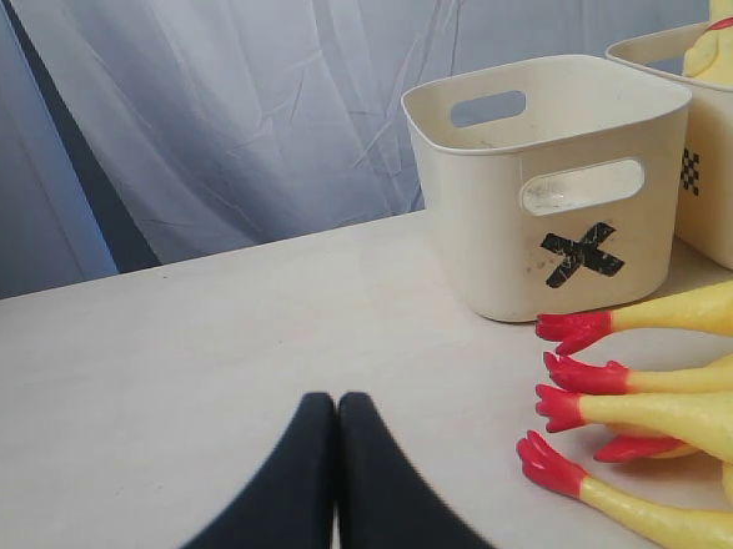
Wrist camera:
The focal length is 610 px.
For alignment with the red feet at 546,467, how much vertical motion in the tool frame does the gripper need, in m? Round it. Answer in a sentence. Go 0.14 m down.
tcp to the red feet at 546,467 along the approach axis, how far
Answer in m. Round it. Tell me briefly. 0.16 m from the fingertips.
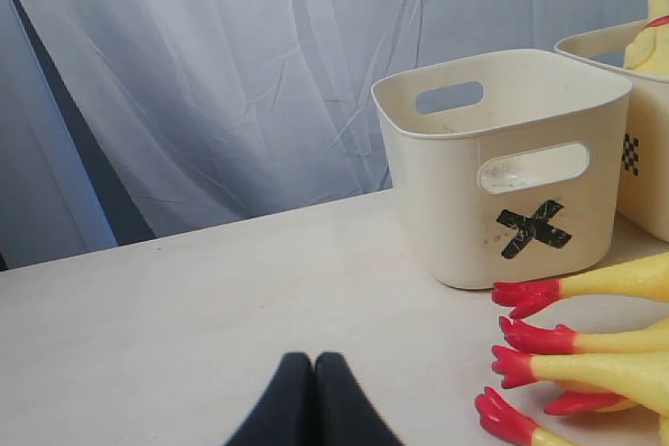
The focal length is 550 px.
For alignment with the red feet at 501,419, how much vertical motion in the tool frame does the gripper need, in m? Round it. Answer in a sentence. Go 0.14 m down.
tcp to the red feet at 501,419 along the approach axis, how far
Answer in m. Round it. Tell me briefly. 0.16 m from the fingertips.
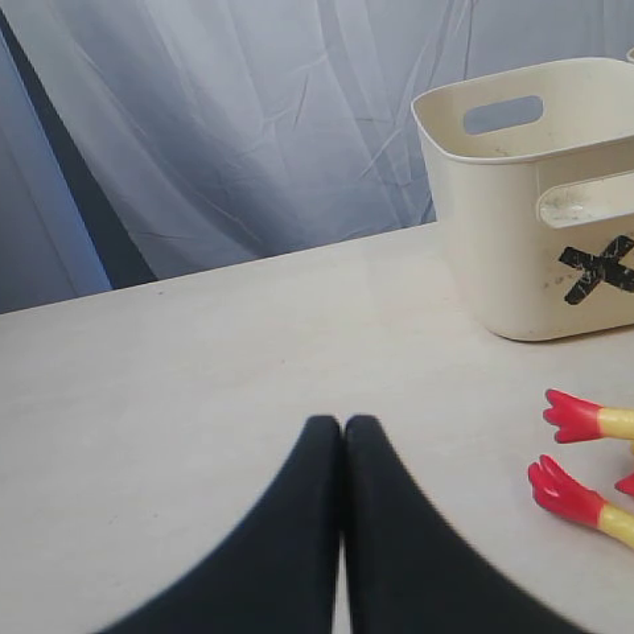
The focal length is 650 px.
For alignment with the red feet at 558,492, how much vertical motion in the tool frame does the gripper need, in m? Round it. Answer in a sentence. Go 0.14 m down.
tcp to the red feet at 558,492 along the approach axis, how far
Answer in m. Round it. Tell me briefly. 0.17 m from the fingertips.
